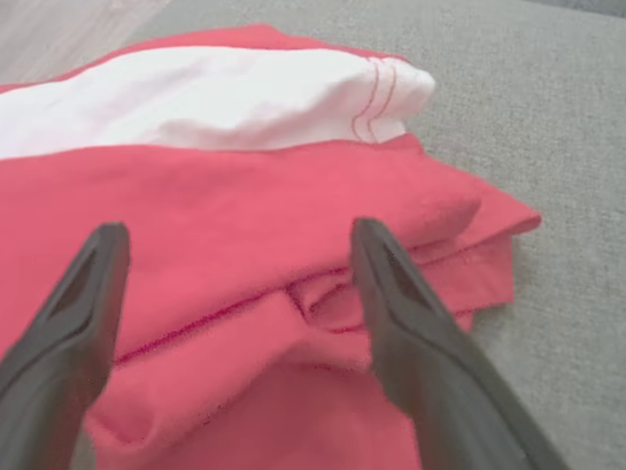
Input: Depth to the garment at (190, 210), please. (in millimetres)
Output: Along the camera's viewing axis, the garment at (190, 210) is 137 millimetres out.
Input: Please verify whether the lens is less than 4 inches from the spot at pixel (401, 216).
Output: No.
